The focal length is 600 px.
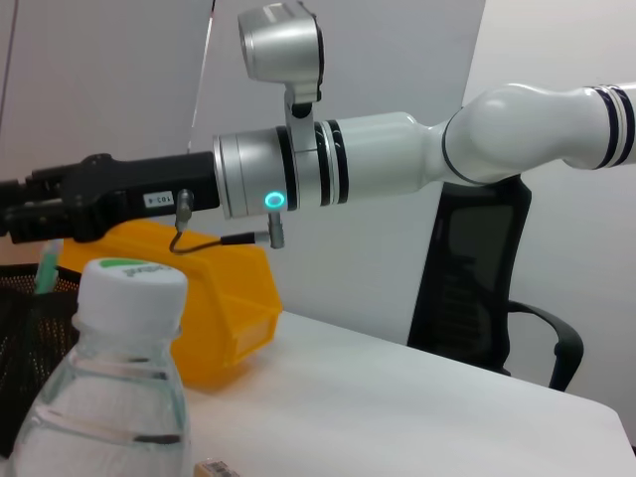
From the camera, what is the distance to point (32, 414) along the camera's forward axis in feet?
0.609

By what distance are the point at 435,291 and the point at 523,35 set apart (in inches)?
45.00

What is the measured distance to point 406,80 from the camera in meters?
0.866

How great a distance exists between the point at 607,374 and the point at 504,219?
1022 millimetres

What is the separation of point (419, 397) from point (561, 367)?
38.18 inches

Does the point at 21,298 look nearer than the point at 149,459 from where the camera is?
No

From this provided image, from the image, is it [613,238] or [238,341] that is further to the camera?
[613,238]

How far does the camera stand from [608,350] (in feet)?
7.971

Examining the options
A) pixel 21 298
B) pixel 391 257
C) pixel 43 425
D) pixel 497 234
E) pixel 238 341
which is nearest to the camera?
pixel 43 425

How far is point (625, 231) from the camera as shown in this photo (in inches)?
92.91

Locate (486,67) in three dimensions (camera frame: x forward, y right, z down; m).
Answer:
(2.398, 0.690, -0.686)

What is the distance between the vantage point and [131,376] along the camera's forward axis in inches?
7.32

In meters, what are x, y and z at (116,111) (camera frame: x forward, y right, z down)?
(0.738, -0.235, -0.157)

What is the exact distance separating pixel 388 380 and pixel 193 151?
18.70 inches

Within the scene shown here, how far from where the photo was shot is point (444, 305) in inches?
73.70

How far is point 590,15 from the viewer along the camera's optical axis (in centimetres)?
228.8

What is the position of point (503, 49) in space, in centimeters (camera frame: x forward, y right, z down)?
(237.6, 74.8, -74.8)

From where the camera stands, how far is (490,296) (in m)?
1.843

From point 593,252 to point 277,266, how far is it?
186.6cm

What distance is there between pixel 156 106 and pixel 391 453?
0.553 meters

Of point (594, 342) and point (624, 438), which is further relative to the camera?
point (594, 342)

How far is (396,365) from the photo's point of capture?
2.462 ft

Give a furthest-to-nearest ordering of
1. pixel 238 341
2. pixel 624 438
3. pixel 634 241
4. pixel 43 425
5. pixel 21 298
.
pixel 634 241
pixel 624 438
pixel 238 341
pixel 21 298
pixel 43 425
